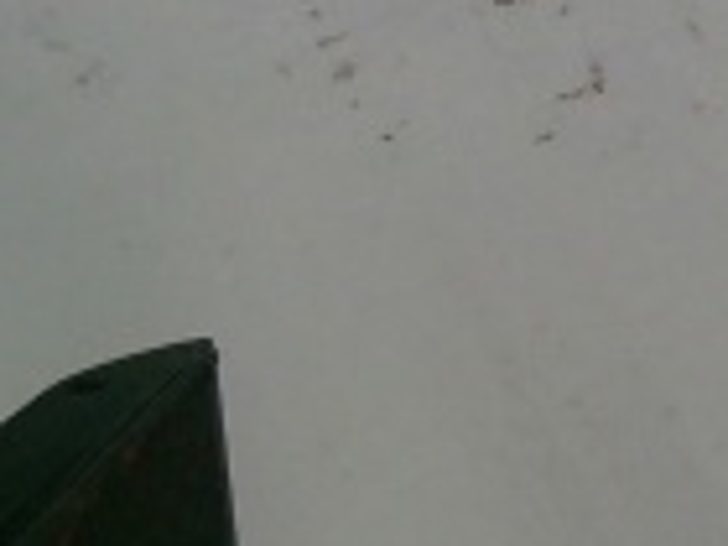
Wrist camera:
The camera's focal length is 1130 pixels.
* **distance from camera to the white mat at (694, 169):** 29.1 cm
* **lens-to-point at (80, 80) distance:** 32.8 cm
* **Distance (the white mat at (694, 169), the point at (13, 221)):** 17.7 cm
* **the point at (13, 221) depth:** 32.0 cm
* **the point at (85, 288) depth estimate:** 31.0 cm
